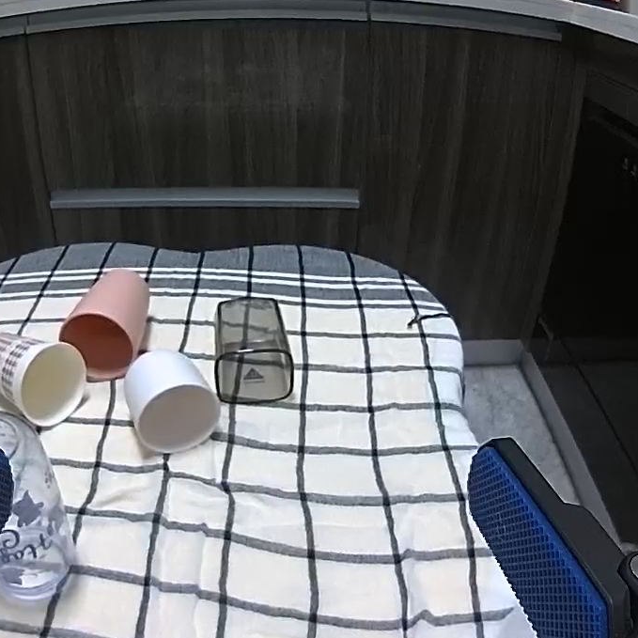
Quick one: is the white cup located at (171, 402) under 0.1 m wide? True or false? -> True.
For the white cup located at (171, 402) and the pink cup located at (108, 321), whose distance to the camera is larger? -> The pink cup.
